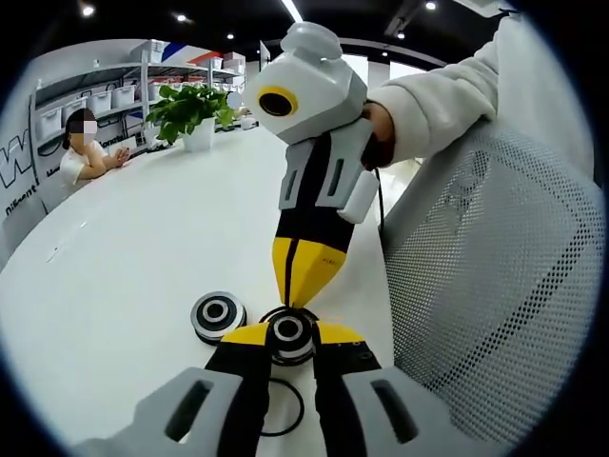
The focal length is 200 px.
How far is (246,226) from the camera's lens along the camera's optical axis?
0.25 meters

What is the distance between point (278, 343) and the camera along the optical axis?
0.12 meters

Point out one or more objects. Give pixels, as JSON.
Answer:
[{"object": "thin black rubber ring", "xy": [302, 414]}]

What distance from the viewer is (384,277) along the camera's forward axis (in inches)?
7.27

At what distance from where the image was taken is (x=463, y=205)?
0.15m

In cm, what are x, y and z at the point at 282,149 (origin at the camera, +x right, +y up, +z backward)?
(-6.0, 27.7, -62.6)

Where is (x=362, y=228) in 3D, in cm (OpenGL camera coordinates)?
(8.1, 0.5, -25.4)

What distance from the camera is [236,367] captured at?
6.2 cm

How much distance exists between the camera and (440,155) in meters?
0.19

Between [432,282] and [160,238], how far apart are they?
328 mm

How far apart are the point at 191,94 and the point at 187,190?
496 mm

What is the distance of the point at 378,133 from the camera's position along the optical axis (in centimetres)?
14.0

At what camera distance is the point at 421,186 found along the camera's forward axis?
0.695ft

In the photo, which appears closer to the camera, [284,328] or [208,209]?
[284,328]

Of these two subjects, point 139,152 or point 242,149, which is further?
point 139,152

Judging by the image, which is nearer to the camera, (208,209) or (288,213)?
(288,213)

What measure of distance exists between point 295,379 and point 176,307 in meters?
0.12

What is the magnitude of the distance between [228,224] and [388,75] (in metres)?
6.07
